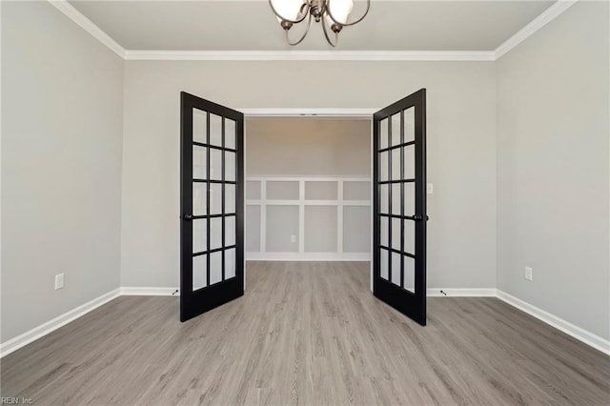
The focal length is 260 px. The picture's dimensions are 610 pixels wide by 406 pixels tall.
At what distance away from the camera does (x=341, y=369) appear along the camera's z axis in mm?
1700

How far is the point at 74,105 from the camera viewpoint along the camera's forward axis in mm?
2381

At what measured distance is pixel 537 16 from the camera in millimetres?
2398

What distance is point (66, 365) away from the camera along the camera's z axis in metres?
1.73

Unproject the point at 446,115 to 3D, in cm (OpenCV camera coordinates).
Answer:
(160, -99, 299)

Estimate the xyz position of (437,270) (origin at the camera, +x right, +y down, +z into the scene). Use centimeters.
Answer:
(150, 77, 301)

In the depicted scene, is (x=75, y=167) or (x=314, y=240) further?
(x=314, y=240)

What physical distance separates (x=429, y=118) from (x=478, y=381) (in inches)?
98.1

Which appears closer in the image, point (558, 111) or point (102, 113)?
point (558, 111)

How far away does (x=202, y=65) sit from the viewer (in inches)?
119

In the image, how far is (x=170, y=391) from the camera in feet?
4.94

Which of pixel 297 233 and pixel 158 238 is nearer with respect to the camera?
pixel 158 238

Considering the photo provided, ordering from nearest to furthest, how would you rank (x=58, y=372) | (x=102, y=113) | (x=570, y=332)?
(x=58, y=372) → (x=570, y=332) → (x=102, y=113)

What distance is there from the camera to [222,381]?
1.59 meters

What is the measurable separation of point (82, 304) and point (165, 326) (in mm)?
923

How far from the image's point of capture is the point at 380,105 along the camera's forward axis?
3.01 m

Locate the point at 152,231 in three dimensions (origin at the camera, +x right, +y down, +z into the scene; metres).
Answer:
(-1.74, 0.32, 3.00)

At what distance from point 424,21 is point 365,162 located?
2.46m

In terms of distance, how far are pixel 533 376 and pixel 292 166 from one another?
3.89 metres

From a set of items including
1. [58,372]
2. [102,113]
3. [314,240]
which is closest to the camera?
[58,372]

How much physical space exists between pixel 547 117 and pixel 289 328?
295cm

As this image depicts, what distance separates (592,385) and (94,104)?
174 inches

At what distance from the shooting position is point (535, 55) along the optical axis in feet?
8.20
